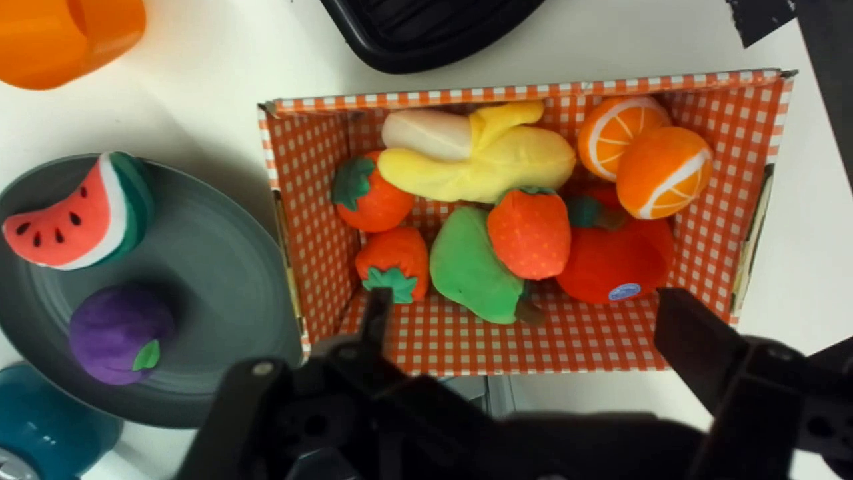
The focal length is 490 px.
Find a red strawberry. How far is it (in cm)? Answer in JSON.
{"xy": [530, 234], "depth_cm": 28.4}
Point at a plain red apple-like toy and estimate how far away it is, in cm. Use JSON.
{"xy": [616, 263], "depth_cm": 29.6}
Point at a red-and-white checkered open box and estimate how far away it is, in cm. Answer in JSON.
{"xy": [586, 350], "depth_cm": 31.8}
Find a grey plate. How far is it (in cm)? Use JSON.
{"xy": [220, 267], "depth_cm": 39.8}
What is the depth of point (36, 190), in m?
0.350
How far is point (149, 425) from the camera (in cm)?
44.9
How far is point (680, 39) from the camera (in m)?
0.318
